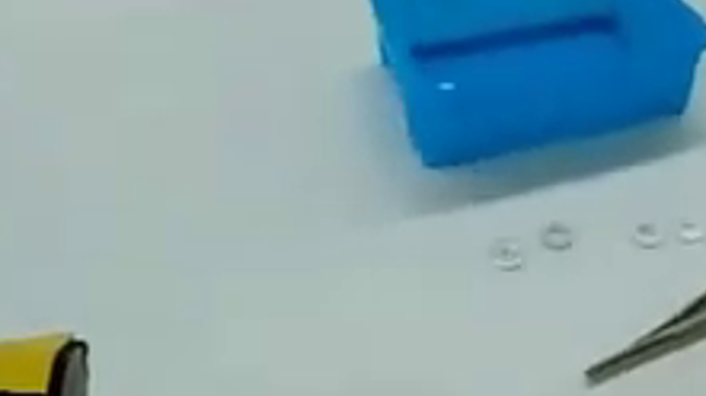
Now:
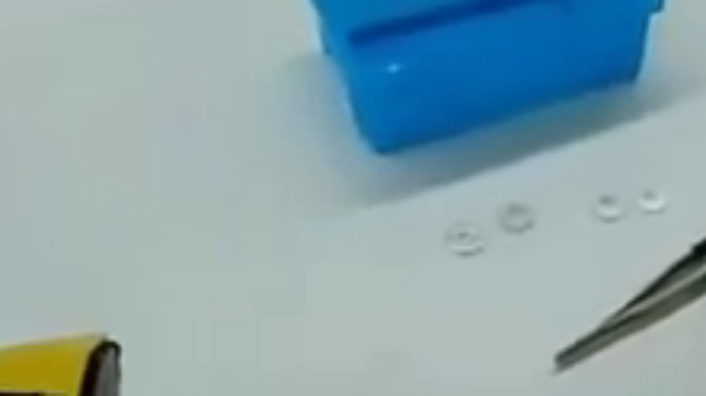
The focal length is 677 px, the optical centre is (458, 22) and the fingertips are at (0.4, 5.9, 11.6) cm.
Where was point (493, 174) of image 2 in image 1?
[538, 194]
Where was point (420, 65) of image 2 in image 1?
[474, 85]
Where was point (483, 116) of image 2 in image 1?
[532, 139]
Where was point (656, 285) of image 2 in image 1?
[689, 311]
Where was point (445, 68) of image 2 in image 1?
[498, 90]
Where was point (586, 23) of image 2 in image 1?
[637, 56]
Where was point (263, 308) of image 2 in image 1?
[304, 308]
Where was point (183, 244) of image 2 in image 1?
[229, 242]
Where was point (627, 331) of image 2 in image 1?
[659, 352]
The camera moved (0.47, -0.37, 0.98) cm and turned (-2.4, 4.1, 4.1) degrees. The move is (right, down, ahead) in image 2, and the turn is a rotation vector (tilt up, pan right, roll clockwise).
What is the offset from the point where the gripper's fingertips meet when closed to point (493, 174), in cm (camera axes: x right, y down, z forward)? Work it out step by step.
In image 1: (538, 194)
Lens distortion: too large to triangulate
Depth by eye ≈ 31.0 cm
Right of the camera = (x − centre x) × depth / focal length = (493 − 458) × 31.0 / 677 = 1.6 cm
Down from the camera = (y − centre y) × depth / focal length = (174 − 22) × 31.0 / 677 = 7.0 cm
Offset = (right, down, depth) − fingertips = (1.6, 7.0, 31.0) − (0.4, 5.9, 11.6) = (1.2, 1.1, 19.4) cm
Between the fingers? no
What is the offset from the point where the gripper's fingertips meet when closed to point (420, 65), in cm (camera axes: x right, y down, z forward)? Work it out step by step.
In image 1: (474, 85)
Lens distortion: small
Corrected for the turn = (474, 85) rotated by (2.4, -4.1, -4.1) degrees = (429, 57)
Shift in x = 429 − 420 = 9 px, too small to triangulate
Depth by eye ≈ 29.7 cm
Right of the camera = (x − centre x) × depth / focal length = (420 − 458) × 29.7 / 677 = -1.7 cm
Down from the camera = (y − centre y) × depth / focal length = (65 − 22) × 29.7 / 677 = 1.9 cm
Offset = (right, down, depth) − fingertips = (-1.7, 1.9, 29.7) − (0.4, 5.9, 11.6) = (-2.1, -4.0, 18.1) cm
Between the fingers? no
